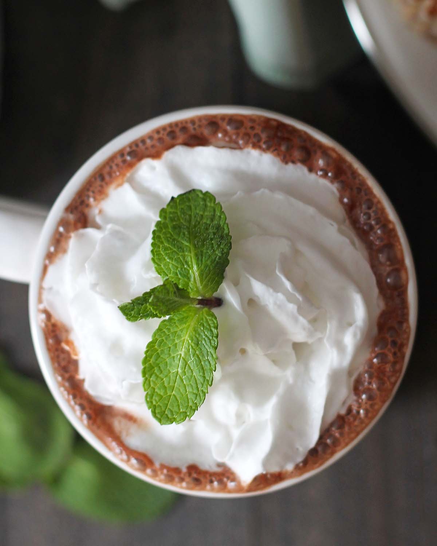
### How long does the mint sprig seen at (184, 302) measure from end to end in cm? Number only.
4.7

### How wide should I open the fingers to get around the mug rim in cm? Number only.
8.5

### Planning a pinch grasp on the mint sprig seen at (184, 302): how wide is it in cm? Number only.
1.9

